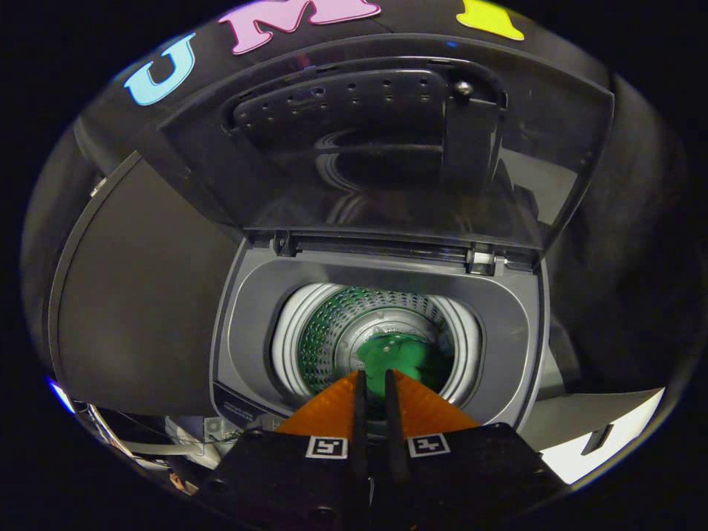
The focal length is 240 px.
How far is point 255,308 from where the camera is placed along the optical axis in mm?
307

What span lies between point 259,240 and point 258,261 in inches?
1.39

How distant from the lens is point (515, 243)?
192 mm

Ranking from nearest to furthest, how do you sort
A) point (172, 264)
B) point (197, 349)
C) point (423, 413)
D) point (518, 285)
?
point (423, 413)
point (518, 285)
point (172, 264)
point (197, 349)

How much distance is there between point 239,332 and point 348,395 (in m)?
0.234

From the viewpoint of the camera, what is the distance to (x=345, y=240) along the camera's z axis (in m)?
0.260

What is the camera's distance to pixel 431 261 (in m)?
0.228

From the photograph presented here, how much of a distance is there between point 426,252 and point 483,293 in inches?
3.12

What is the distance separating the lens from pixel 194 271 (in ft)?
0.903

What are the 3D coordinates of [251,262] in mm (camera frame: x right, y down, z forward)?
(-144, -5, 317)

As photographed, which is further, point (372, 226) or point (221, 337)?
point (221, 337)

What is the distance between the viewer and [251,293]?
0.306m

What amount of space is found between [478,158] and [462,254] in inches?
4.74

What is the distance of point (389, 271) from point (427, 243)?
5.0 cm

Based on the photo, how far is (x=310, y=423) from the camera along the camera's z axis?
0.080 metres

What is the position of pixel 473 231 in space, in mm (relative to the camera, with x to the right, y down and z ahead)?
(105, -36, 194)

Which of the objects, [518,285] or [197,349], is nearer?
[518,285]

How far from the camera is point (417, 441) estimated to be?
59mm

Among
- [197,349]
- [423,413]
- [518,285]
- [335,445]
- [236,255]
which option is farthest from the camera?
[236,255]

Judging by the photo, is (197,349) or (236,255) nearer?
(197,349)

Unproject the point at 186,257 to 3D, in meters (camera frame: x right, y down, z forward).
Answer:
(-0.220, -0.014, 0.261)

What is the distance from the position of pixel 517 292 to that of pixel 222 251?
0.384 metres

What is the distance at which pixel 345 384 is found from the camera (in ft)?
0.404
